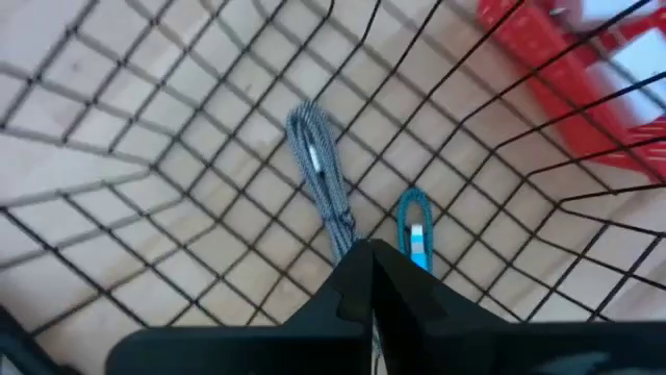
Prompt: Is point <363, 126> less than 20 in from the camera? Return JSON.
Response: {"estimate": true}

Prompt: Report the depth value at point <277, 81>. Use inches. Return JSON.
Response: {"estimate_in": 9.0}

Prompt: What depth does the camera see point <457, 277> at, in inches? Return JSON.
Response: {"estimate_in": 8.9}

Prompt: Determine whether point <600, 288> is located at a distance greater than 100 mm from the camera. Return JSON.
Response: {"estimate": true}

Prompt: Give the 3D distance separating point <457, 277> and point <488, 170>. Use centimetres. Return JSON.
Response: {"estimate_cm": 7.5}

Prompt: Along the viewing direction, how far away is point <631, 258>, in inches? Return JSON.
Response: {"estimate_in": 8.8}

